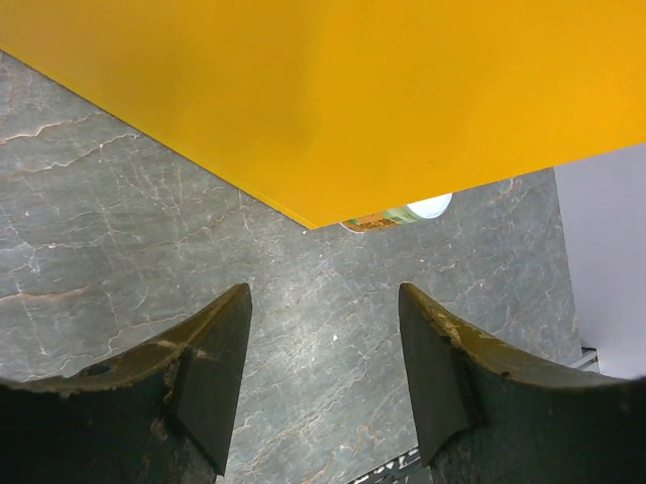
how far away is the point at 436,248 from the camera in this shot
46.0 cm

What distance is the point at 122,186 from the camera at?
25.5 cm

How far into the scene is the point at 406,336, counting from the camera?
13.2 cm

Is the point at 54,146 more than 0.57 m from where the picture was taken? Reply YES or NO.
NO

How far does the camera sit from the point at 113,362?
7.8 cm

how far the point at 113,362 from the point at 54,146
21.4 cm

